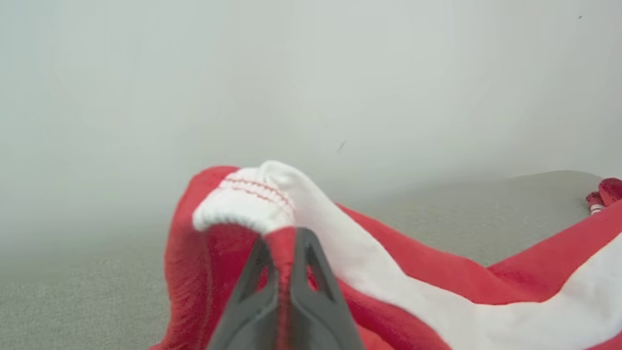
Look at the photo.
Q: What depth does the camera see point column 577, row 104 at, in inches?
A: Approximately 31.8 in.
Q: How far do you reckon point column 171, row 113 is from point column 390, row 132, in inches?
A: I get 12.6 in.
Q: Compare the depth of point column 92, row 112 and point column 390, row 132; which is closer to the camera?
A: The nearer one is point column 92, row 112.
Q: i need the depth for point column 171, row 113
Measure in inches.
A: The depth is 17.3 in.
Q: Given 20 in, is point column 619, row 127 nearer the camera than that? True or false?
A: False
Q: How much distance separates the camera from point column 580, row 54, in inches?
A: It's roughly 29.0 in from the lens.
